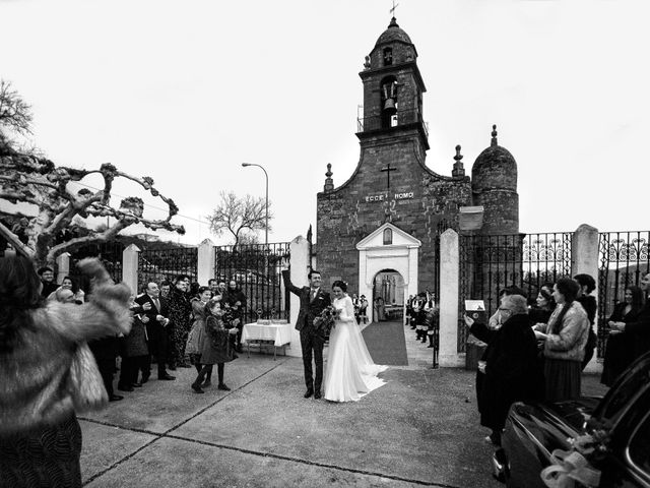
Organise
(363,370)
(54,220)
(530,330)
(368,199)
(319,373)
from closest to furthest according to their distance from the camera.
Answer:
1. (530,330)
2. (319,373)
3. (363,370)
4. (54,220)
5. (368,199)

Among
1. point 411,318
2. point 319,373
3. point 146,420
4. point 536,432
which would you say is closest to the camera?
point 536,432

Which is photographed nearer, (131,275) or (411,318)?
(131,275)

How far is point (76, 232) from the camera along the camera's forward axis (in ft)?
49.3

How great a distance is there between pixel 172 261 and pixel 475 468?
9.67 m

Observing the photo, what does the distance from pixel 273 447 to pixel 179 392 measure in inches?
107

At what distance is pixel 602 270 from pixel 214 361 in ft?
26.8

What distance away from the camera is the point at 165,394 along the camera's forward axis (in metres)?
5.75

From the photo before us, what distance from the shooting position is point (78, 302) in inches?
208

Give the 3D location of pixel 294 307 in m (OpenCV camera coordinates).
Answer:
(-0.79, 1.62, 8.92)

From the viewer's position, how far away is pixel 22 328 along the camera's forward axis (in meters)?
1.69

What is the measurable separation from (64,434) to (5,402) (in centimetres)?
32

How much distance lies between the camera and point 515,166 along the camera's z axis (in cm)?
2212

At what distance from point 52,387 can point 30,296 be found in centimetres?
48

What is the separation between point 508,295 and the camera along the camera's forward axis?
161 inches

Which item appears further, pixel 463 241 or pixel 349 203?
pixel 349 203

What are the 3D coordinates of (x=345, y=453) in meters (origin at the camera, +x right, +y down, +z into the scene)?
(0.23, 2.28, 3.79)

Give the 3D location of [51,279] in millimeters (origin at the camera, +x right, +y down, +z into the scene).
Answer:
(-4884, 625, 6219)

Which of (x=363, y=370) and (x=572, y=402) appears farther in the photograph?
(x=363, y=370)

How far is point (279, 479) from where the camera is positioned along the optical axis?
327 centimetres

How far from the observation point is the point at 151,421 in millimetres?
4613

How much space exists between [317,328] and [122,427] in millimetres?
2973

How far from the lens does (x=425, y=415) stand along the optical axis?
16.3 feet
